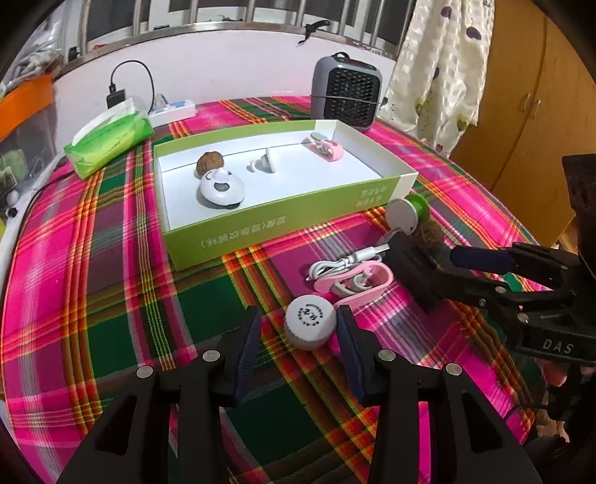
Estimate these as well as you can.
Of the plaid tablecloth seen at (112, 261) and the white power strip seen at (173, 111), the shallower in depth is the plaid tablecloth.
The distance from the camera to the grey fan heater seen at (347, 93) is 11.3 inches.
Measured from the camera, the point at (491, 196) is 12.7 inches away.
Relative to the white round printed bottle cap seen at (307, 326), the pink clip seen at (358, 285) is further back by 1.1 inches.
